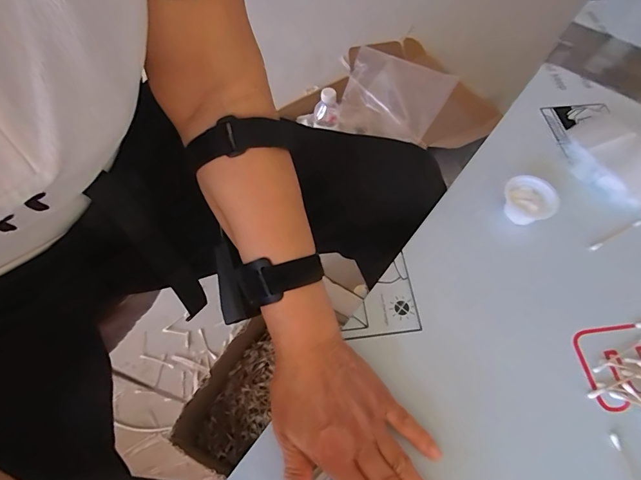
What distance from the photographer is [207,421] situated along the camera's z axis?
0.692 m

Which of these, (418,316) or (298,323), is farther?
(418,316)

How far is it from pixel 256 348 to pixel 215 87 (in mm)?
575

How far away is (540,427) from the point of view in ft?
1.056

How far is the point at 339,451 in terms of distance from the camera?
0.927ft

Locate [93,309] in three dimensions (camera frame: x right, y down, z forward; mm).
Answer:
(-212, 65, 366)

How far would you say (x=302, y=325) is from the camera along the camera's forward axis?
0.296 meters

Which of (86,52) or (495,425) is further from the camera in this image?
(495,425)

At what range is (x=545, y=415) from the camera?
1.068 ft

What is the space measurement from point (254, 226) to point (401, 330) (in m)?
0.170

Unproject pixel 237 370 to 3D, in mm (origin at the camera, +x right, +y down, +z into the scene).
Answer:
(-153, 242, 718)

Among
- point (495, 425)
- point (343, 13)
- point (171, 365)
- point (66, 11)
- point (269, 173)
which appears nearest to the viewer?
point (66, 11)

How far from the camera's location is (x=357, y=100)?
104.9 cm

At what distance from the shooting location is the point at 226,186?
0.288 metres

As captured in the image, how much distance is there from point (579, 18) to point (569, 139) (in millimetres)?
286

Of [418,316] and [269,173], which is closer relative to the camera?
[269,173]

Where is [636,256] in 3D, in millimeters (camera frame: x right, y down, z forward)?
(331, 17, 397)

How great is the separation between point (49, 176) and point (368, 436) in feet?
0.876

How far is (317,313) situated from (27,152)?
20.6 centimetres

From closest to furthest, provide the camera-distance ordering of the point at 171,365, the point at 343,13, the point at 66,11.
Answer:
the point at 66,11
the point at 171,365
the point at 343,13

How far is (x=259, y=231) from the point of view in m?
0.293

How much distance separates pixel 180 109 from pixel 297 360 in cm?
20.5

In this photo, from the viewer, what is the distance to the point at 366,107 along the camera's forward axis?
1.037 metres
